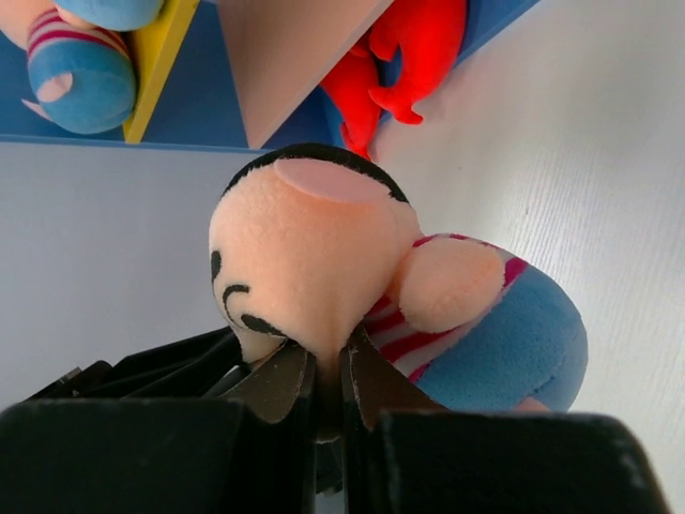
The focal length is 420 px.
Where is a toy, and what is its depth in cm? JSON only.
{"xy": [319, 251], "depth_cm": 10.3}
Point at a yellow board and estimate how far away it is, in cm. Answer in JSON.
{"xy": [155, 43], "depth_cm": 30.7}
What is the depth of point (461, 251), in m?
0.122
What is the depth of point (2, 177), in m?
0.478
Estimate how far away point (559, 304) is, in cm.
13.0
